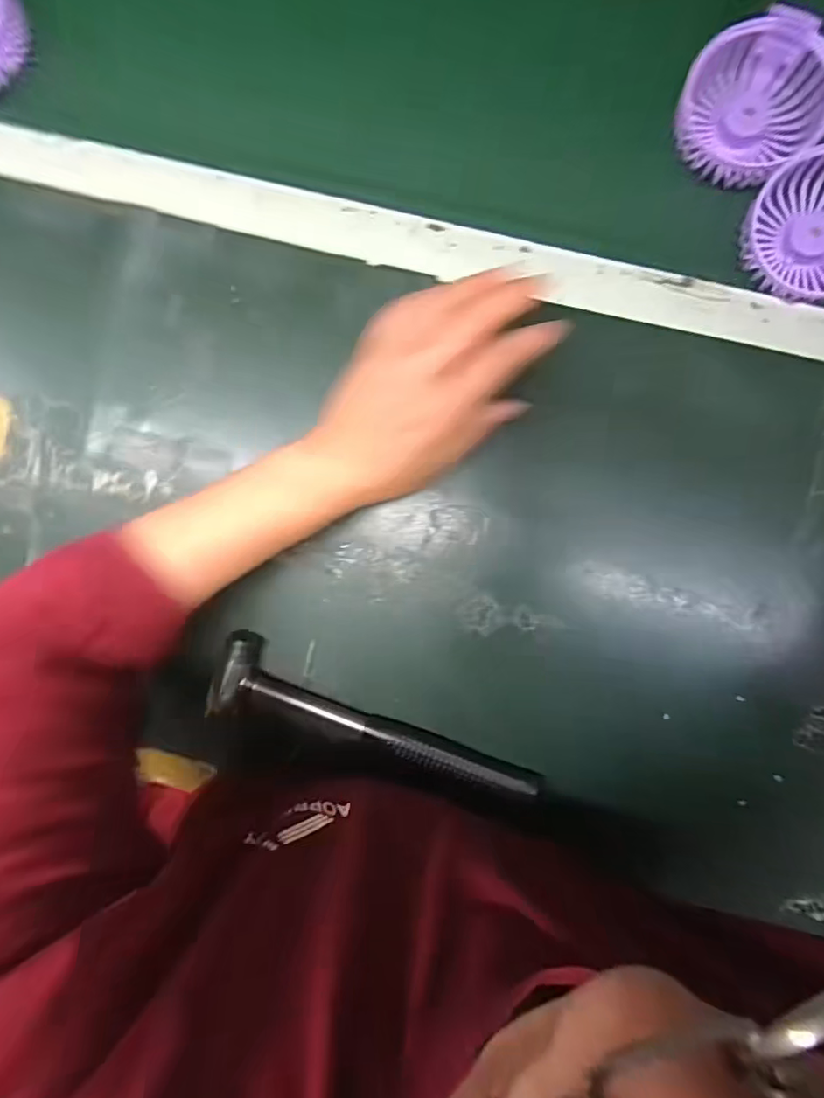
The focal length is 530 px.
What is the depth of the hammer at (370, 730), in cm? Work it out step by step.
Edges: (208, 690), (542, 782)
Real size across the view ≈ 24.2 cm
Apparent size = sqrt((542 - 208)^2 + (782 - 690)^2) = 346 px
Depth = focal length * real size / apparent size = 530 * 24.2 / 346 = 37.1 cm
